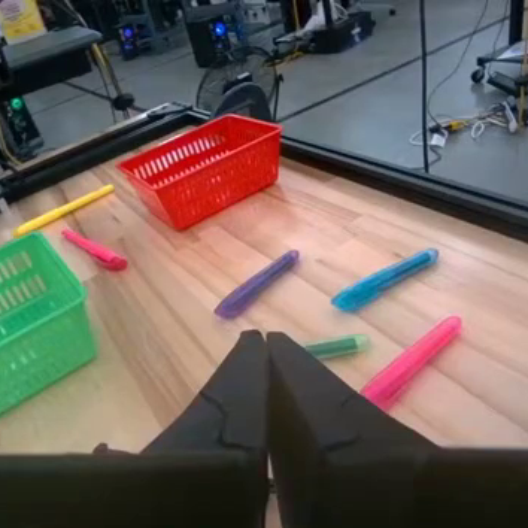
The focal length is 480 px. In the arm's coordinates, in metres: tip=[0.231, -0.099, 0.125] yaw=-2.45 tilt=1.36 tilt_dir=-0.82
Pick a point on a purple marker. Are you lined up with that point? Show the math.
Purple marker: pixel (255, 281)
Where the gripper would land if lowered straight down: below the image
Gap right in the image ≈ -0.015 m
Gap up in the image ≈ 0.225 m
Image right, in the arm's axes = (cos(yaw), sin(yaw)) = (cos(-2.45), sin(-2.45)) = (-0.770, -0.638)
Image up, in the arm's axes = (-sin(yaw), cos(yaw)) = (0.638, -0.770)
Move = gap right × image right + gap up × image up = -0.015 × (-0.770, -0.638) + 0.225 × (0.638, -0.770) = (0.155, -0.164) m
New position = tip + move = (0.231, -0.099) + (0.155, -0.164) = (0.386, -0.263) m
Distance to move = √(0.155² + (-0.164)²) = 0.226 m
Lined up (within 0.02 m)? 0.226 ≥ 0.02, so no
